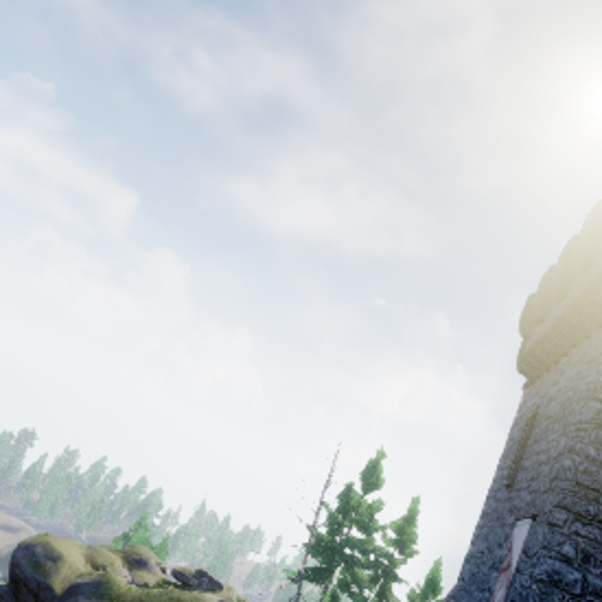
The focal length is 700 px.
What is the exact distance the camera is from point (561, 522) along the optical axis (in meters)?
14.8

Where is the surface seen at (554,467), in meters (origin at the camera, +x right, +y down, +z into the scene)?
(6.18, 4.03, 16.18)

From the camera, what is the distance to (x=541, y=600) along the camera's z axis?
1426 centimetres

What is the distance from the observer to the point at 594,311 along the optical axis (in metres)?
18.1

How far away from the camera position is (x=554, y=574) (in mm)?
14394

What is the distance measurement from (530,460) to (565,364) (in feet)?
9.80

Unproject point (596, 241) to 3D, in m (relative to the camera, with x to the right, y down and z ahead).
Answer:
(8.21, -1.59, 18.65)

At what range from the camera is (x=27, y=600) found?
30157 millimetres

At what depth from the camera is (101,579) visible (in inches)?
1204

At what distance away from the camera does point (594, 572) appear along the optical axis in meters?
14.3

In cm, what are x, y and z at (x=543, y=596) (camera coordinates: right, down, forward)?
(525, 634, 1428)

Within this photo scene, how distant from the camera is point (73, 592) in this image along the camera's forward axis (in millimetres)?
30022

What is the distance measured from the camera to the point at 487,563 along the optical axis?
19.5 m
